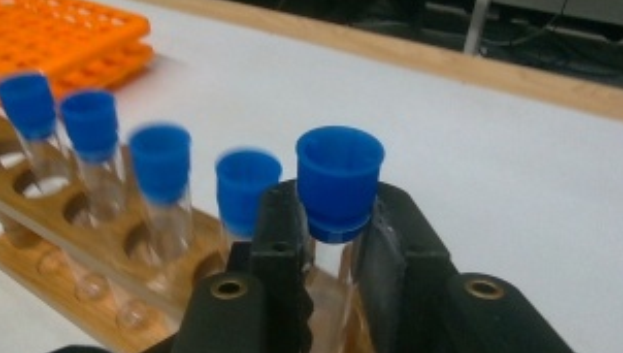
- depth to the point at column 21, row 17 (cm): 38.9
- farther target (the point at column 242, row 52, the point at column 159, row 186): point at column 242, row 52
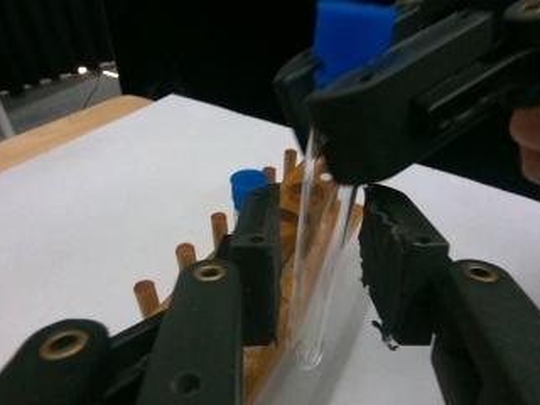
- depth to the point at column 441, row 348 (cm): 7.2
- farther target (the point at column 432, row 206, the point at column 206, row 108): point at column 206, row 108
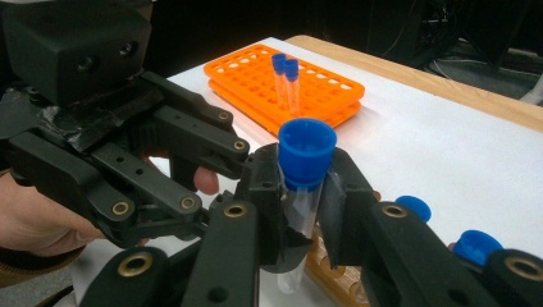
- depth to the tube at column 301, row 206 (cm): 8.2
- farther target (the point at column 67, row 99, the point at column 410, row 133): point at column 410, row 133
